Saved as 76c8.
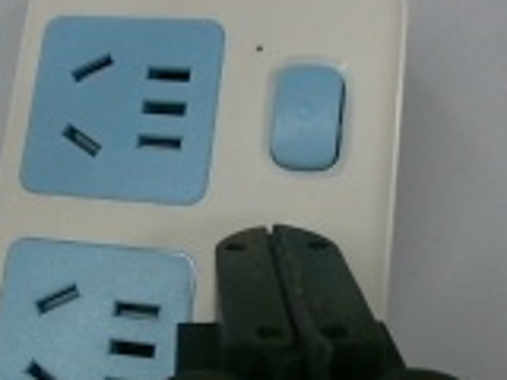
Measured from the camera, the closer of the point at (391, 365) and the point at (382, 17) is the point at (391, 365).
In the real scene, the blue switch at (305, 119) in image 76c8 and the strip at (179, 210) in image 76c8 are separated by 2.6 centimeters, point to point.
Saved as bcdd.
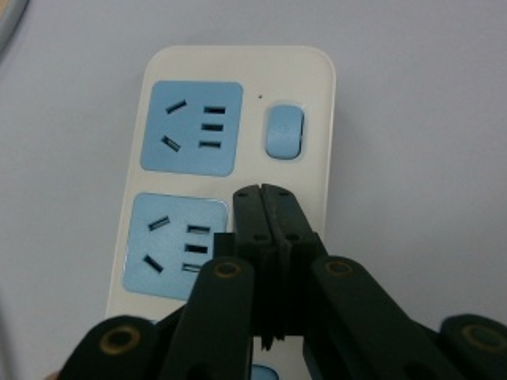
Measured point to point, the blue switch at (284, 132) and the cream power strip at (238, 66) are 3.0 centimeters apart.
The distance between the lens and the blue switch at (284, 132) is 11.3 centimeters.
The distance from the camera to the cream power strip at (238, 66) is 12.1 centimeters.
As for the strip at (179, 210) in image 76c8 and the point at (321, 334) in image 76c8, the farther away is the strip at (179, 210) in image 76c8.
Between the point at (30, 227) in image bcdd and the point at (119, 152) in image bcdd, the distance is 5.5 centimeters.
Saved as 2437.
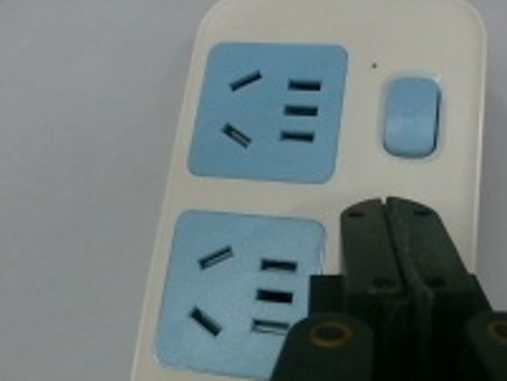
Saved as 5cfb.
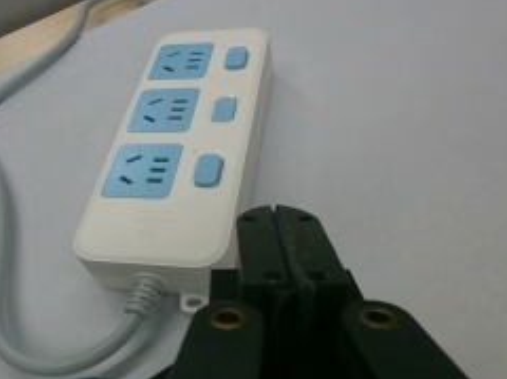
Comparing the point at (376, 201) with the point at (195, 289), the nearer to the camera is the point at (195, 289).
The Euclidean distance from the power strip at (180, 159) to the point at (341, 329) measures 15.9 centimeters.
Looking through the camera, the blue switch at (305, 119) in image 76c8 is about 11.6 centimeters away.
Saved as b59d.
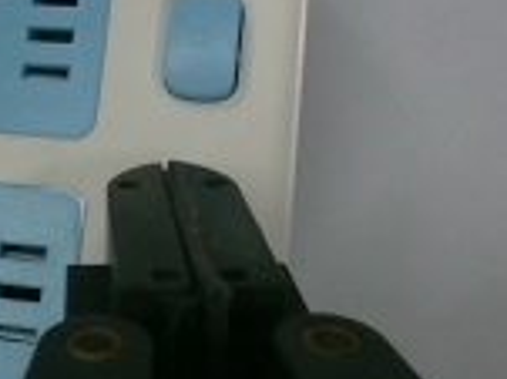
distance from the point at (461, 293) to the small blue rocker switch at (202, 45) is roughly 6.6 centimeters
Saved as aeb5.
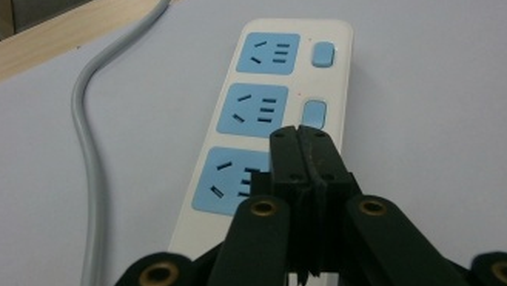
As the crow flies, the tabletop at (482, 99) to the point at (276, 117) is 12.6 centimeters.
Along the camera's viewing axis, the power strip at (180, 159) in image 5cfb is 21.9 centimeters out.
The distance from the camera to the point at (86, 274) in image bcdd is 14.6 centimeters.
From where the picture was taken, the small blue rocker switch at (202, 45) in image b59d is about 11.3 centimeters away.
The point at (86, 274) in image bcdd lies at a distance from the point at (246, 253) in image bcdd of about 10.3 centimeters.
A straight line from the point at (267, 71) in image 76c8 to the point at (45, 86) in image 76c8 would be 4.0 centimeters long.
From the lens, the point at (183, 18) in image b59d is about 11.4 centimeters away.
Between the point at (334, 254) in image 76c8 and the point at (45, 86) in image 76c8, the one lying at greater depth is the point at (45, 86) in image 76c8.
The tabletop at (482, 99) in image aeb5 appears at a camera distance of 19.1 centimeters.
